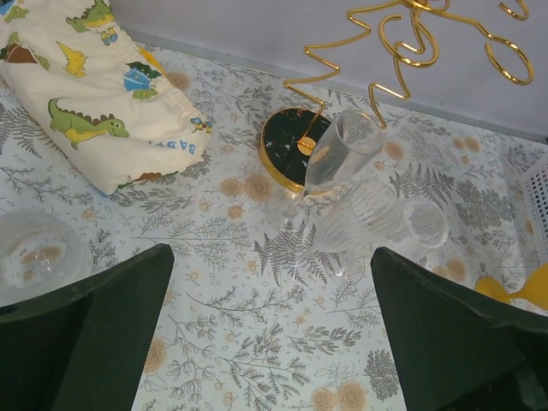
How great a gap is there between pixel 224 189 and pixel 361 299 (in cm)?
25.7

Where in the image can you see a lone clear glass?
[36, 251]

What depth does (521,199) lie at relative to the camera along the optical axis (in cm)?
69.1

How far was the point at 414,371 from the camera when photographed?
0.104m

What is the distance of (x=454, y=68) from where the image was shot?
2.106 feet

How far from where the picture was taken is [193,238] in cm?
44.5

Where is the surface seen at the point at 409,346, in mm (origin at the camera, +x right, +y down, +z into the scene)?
(43, 44, 107)

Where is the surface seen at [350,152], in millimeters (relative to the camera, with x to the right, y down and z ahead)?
(69, -53, 310)

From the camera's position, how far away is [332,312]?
0.466 metres

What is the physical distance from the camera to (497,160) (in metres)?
0.715

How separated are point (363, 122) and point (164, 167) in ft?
0.816

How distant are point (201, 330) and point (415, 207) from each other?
28.6 centimetres

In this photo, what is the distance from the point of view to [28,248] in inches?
14.97

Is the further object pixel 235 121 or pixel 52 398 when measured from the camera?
pixel 235 121

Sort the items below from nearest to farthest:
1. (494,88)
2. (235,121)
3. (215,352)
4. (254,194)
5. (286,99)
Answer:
(215,352) < (254,194) < (235,121) < (286,99) < (494,88)

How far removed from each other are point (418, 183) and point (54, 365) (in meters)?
0.631

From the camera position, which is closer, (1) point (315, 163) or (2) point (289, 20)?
(1) point (315, 163)

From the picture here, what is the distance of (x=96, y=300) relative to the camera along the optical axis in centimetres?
8.8
